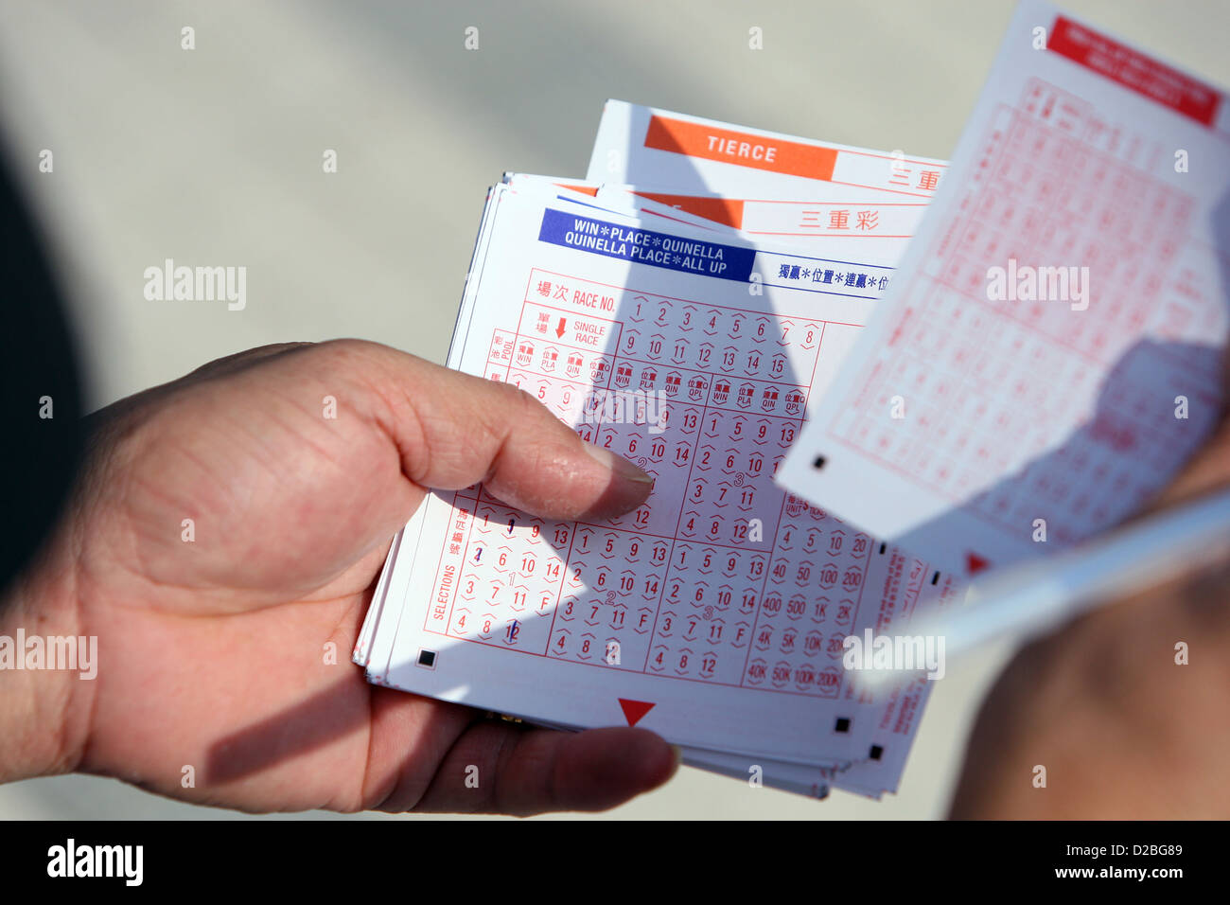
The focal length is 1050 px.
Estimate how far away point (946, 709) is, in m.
0.24
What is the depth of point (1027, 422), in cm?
14.4
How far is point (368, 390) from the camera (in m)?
0.18
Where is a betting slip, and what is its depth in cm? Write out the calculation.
Pixel: (701, 524)
Opposite edges: (583, 195), (726, 771)
Size in the image = √((726 − 583)² + (771 − 195)²) = 593 px
Real size ≈ 10.4 cm
Depth = focal length × real size / size in the image = 1050 × 10.4 / 593 = 18.4 cm
